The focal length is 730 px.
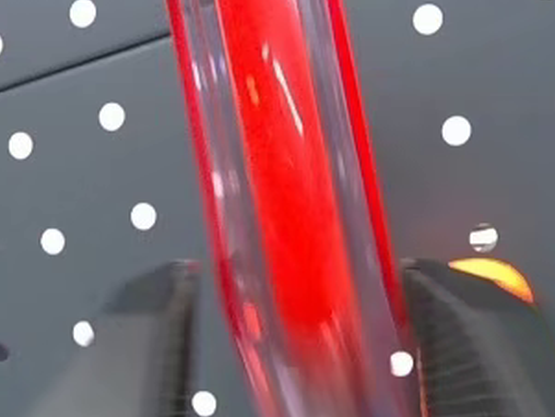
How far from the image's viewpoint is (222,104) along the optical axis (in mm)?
92

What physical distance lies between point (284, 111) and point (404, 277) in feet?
0.083

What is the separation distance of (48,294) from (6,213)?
2.2 centimetres

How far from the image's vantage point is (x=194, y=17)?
0.094 metres

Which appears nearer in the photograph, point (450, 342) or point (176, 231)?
point (450, 342)

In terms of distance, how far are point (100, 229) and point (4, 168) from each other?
27 mm

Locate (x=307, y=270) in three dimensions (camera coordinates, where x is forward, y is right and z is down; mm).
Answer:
(88, 3, 7)

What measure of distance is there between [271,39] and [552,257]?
0.098 meters

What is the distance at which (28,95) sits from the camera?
164 mm

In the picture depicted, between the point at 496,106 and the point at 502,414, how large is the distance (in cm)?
10.0

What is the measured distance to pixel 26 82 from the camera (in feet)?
0.545

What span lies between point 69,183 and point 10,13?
0.133 feet

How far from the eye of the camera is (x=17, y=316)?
174 mm

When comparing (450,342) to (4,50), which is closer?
(450,342)

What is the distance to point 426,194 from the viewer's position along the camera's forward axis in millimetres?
161

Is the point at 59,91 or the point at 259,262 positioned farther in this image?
the point at 59,91

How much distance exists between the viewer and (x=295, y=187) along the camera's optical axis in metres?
0.088

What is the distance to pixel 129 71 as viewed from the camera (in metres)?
0.162

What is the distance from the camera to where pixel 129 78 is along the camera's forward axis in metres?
0.162

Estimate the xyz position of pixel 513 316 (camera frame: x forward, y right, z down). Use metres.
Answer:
(0.077, 0.025, 0.011)

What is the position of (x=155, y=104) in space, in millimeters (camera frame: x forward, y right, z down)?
(162, -27, -23)
